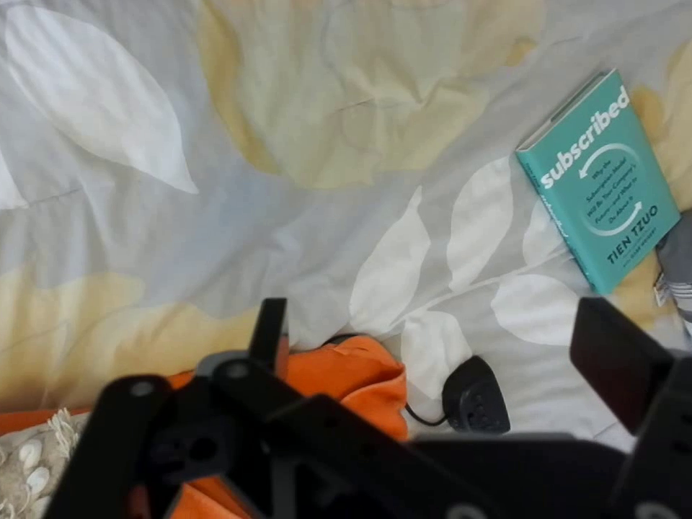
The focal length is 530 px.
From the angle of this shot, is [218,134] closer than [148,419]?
No

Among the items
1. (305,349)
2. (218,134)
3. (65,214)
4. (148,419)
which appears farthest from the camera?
(305,349)

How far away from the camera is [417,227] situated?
594 mm

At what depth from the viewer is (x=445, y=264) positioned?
0.615 m

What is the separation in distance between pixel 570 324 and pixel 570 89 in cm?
29.6

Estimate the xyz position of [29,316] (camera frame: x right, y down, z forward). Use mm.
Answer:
(-271, 49, 445)

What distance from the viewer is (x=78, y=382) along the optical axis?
18.44 inches

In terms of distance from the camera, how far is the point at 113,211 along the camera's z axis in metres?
0.461

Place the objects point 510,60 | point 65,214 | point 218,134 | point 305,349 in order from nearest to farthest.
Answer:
point 65,214 → point 218,134 → point 305,349 → point 510,60

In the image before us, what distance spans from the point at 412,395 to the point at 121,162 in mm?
398

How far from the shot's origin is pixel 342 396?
1.885ft

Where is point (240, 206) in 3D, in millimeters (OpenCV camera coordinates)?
(-102, -51, 508)

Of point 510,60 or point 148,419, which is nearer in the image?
point 148,419

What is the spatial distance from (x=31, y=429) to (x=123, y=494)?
1.243 feet

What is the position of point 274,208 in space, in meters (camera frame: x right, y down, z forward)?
(-0.071, -0.050, 0.522)

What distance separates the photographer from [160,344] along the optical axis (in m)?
0.494

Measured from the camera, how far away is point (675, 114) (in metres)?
0.711

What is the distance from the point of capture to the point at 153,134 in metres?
0.464

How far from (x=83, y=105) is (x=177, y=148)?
82 millimetres

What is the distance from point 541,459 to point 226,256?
0.445 m

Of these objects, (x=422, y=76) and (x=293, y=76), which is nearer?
(x=293, y=76)

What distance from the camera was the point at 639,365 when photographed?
0.129 meters

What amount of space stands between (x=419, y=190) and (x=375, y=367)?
202mm
